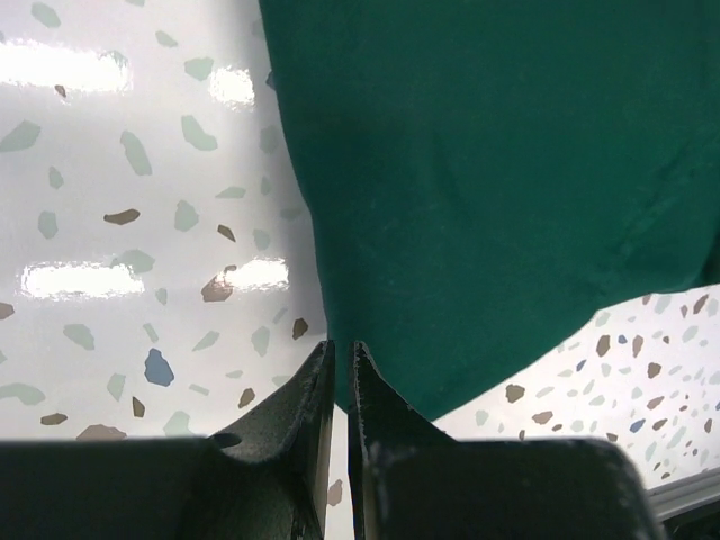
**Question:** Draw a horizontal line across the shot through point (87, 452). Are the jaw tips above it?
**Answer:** Yes.

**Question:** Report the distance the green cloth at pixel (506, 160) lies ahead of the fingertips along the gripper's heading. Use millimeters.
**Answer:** 109 millimeters.

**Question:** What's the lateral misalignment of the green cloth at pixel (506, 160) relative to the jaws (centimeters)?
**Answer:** Right 8.0 centimeters.

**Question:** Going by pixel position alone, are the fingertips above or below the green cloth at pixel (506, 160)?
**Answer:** Below.

